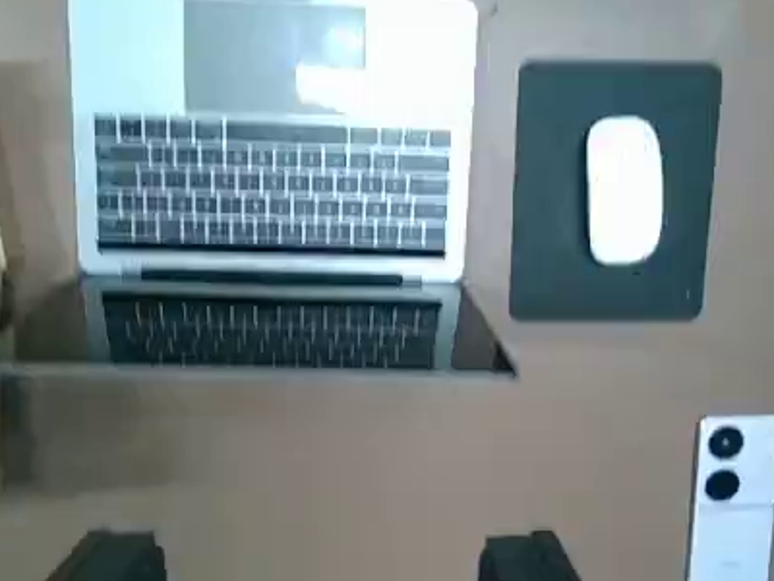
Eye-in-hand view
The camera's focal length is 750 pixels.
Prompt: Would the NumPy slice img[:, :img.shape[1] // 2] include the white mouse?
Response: no

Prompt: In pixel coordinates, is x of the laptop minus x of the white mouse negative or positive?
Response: negative

